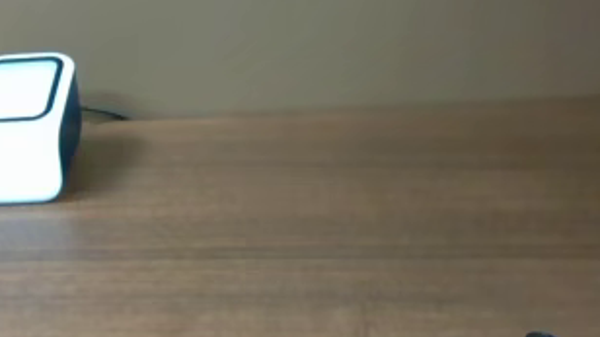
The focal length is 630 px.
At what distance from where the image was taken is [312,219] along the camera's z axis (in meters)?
0.47

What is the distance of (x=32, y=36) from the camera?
58.0cm

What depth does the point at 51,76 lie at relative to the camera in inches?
20.26

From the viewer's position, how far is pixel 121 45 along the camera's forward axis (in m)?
0.59

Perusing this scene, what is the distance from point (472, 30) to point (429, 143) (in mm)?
126

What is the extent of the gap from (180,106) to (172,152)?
85mm

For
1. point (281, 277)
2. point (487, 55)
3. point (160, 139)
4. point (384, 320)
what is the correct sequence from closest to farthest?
1. point (384, 320)
2. point (281, 277)
3. point (160, 139)
4. point (487, 55)

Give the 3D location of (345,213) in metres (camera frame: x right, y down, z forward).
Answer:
(0.032, 0.033, 0.480)

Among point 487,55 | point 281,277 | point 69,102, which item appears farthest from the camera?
point 487,55

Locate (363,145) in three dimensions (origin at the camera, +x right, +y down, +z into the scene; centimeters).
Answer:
(5.4, -2.2, 57.8)

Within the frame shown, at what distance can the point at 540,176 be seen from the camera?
1.737 ft

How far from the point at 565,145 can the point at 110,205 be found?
389 mm

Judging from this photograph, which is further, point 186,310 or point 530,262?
point 530,262

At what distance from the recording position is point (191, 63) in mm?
610

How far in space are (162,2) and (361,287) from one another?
33.1cm

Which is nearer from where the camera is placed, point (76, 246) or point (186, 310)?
point (186, 310)

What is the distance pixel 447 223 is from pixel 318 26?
237 mm

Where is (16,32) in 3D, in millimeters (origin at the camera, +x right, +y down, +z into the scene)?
(-275, -132, 576)

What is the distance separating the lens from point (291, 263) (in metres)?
0.42

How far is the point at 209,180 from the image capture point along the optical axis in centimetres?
52.1

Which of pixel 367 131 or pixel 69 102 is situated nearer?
pixel 69 102

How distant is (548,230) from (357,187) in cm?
13.6

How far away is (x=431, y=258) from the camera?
1.423 ft
